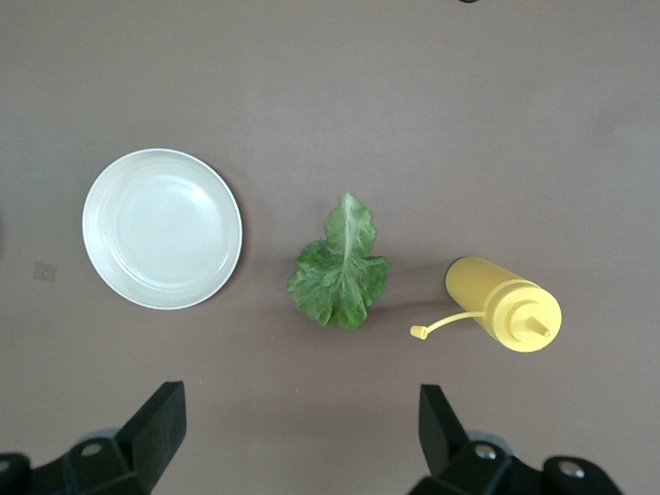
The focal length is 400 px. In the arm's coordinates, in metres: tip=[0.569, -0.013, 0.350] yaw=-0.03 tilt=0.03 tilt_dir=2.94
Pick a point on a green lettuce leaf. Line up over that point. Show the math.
Green lettuce leaf: at (335, 283)
Going straight down, the gripper lands at: (328, 267)
Error right in the image ~ 0.010 m
Error up in the image ~ -0.020 m
Image right, in the arm's axes = (cos(yaw), sin(yaw)) = (cos(-0.03), sin(-0.03)) = (1.000, -0.030)
Image up, in the arm's axes = (-sin(yaw), cos(yaw)) = (0.030, 1.000)
Move = error right * image right + error up * image up = 0.010 * (1.000, -0.030) + (-0.020) * (0.030, 1.000) = (0.009, -0.020) m
Goal = tip + move = (0.569, -0.013) + (0.009, -0.020) = (0.578, -0.033) m
Length of the move = sqrt(0.009**2 + (-0.020)**2) = 0.022 m
Lined up to begin with (within 0.02 m)? 0.022 >= 0.02, so no
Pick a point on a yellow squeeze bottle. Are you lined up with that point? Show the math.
Yellow squeeze bottle: at (517, 311)
Going straight down, the gripper lands at: (328, 267)
Error right in the image ~ 0.168 m
Error up in the image ~ -0.016 m
Image right, in the arm's axes = (cos(yaw), sin(yaw)) = (cos(-0.03), sin(-0.03)) = (1.000, -0.030)
Image up, in the arm's axes = (-sin(yaw), cos(yaw)) = (0.030, 1.000)
Move = error right * image right + error up * image up = 0.168 * (1.000, -0.030) + (-0.016) * (0.030, 1.000) = (0.168, -0.021) m
Goal = tip + move = (0.569, -0.013) + (0.168, -0.021) = (0.737, -0.034) m
Length of the move = sqrt(0.168**2 + (-0.021)**2) = 0.169 m
Lined up (within 0.02 m)? 0.169 >= 0.02, so no
